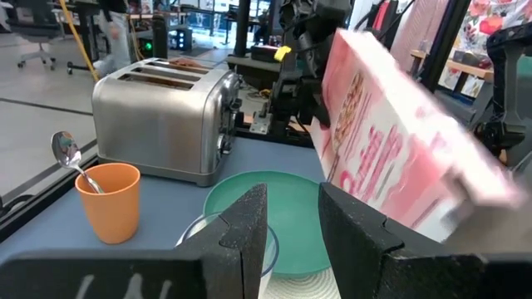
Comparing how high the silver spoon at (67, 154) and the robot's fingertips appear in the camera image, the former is higher.
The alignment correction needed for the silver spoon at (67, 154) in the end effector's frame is 28 cm left and 7 cm down.
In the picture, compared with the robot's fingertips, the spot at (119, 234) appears lower.
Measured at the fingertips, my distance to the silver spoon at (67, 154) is 37 cm.
